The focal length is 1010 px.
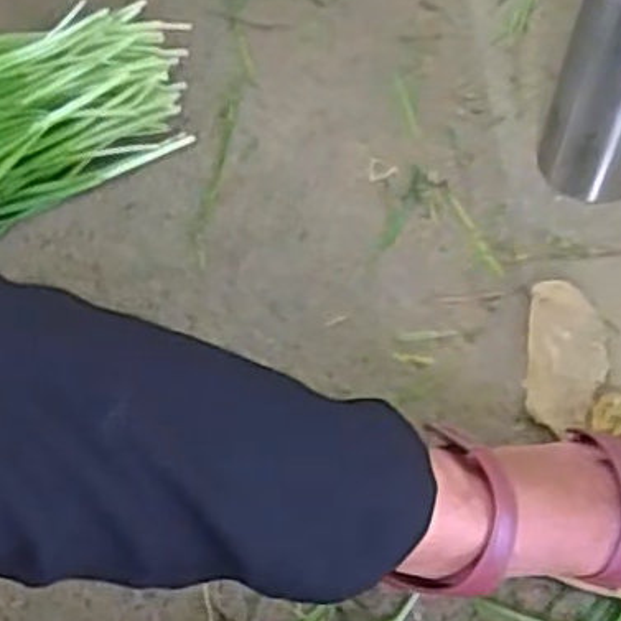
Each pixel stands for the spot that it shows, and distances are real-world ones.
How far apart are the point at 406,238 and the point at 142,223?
198 mm

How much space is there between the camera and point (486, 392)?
0.696 metres

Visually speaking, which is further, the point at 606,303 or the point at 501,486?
the point at 606,303

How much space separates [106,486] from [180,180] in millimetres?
461

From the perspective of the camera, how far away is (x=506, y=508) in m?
0.568

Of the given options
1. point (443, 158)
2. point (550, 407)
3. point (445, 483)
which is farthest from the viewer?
point (443, 158)

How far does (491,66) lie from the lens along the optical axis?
0.836 meters

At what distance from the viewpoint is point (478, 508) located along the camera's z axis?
545mm

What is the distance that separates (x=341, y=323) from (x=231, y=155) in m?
0.170

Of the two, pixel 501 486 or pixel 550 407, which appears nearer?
pixel 501 486

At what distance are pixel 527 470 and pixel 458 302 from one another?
16.9 centimetres

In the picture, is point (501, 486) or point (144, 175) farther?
point (144, 175)

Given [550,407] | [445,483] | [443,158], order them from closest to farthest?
1. [445,483]
2. [550,407]
3. [443,158]

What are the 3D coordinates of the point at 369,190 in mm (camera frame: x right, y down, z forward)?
(45, -90, 780)

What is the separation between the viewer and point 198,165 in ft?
2.613

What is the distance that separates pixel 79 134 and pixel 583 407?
1.391 feet

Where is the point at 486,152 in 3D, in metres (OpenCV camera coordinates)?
(0.134, -0.119, 0.790)

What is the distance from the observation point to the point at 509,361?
0.704m

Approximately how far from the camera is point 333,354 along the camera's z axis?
2.358ft

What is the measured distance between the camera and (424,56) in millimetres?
845

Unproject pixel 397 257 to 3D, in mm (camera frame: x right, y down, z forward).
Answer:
(64, -38, 750)

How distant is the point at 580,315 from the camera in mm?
706

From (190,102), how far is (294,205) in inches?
5.17
